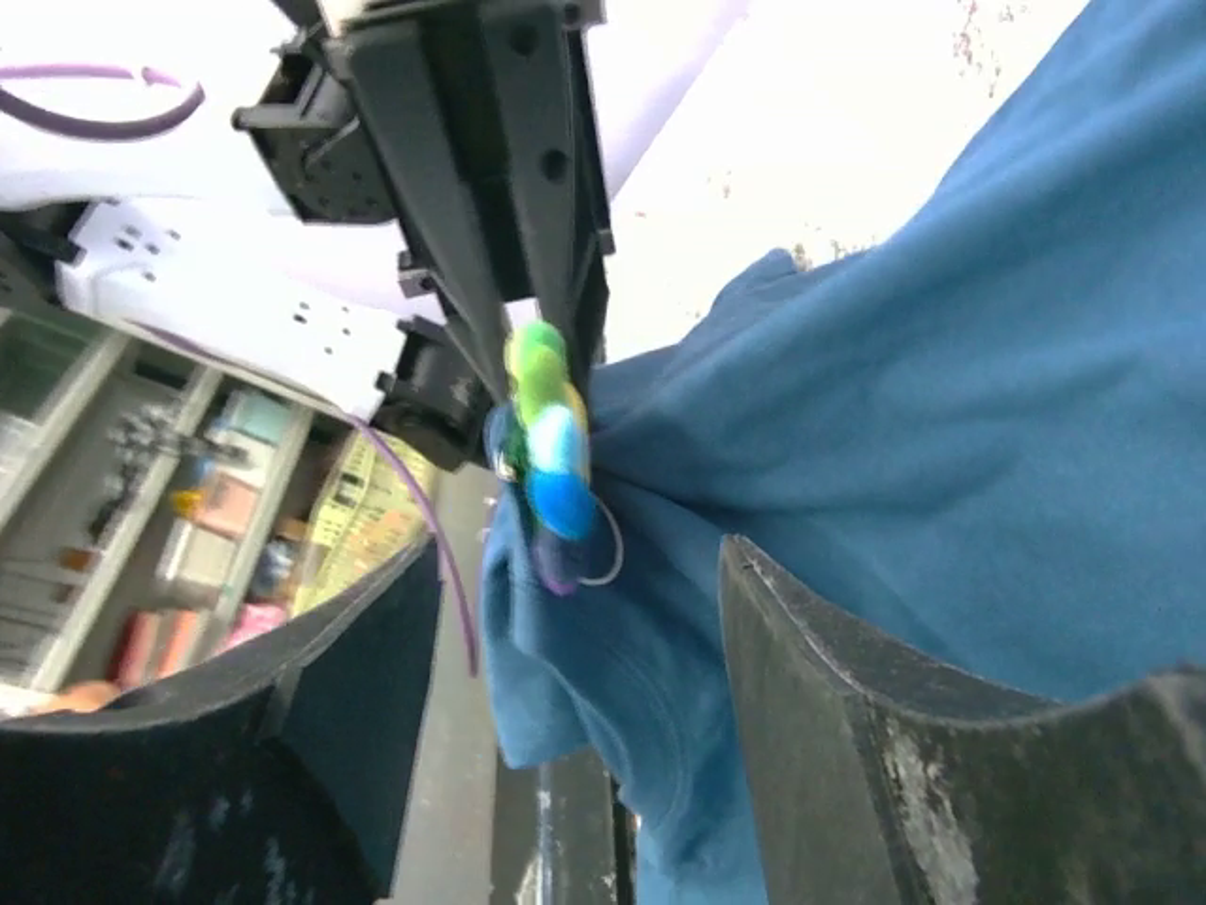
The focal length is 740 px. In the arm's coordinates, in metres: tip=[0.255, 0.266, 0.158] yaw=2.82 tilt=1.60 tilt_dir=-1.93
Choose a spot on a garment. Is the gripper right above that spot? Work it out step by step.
Garment: at (948, 419)
Going straight down, the gripper lands at: (991, 724)
Offset right in the picture ≈ 0.042 m, after correcting for the viewing angle (in raw pixels, the point is left of the landing spot)
Offset up in the picture ≈ 0.064 m
Picture right, in the arm's axes = (cos(yaw), sin(yaw)) = (cos(2.82), sin(2.82)) = (-0.949, 0.316)
Picture up, in the arm's axes = (-sin(yaw), cos(yaw)) = (-0.316, -0.949)
Move = offset right · picture right + offset up · picture up = 0.042 · (-0.949, 0.316) + 0.064 · (-0.316, -0.949) = (-0.060, -0.047) m
New position = tip + move = (0.255, 0.266) + (-0.060, -0.047) = (0.195, 0.219) m
Distance to move = √((-0.060)² + (-0.047)²) = 0.076 m
Lined up (within 0.02 m)? 0.076 ≥ 0.02, so no
